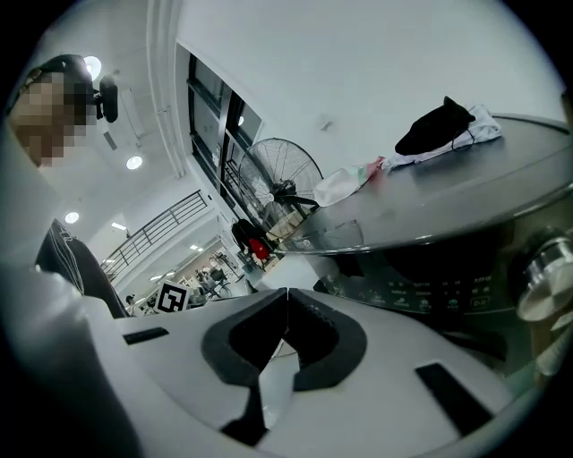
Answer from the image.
Taking depth into account, pixel <226, 246> and pixel <175, 300> are 5.7 m apart.
Between pixel <389, 221> and pixel <221, 193>, the distance is 4.6 m.
Along the optical axis, pixel <226, 163> lies beyond pixel <389, 221> by 2.5 m.
Pixel <389, 282> is at a depth of 0.1 m.
Measured point to point, pixel <263, 259> and pixel <226, 163> are 2.4 m apart.
By my estimate, pixel <263, 259> is 3.4 m from the camera.
By my estimate, pixel <175, 300> is 0.2 m from the camera.
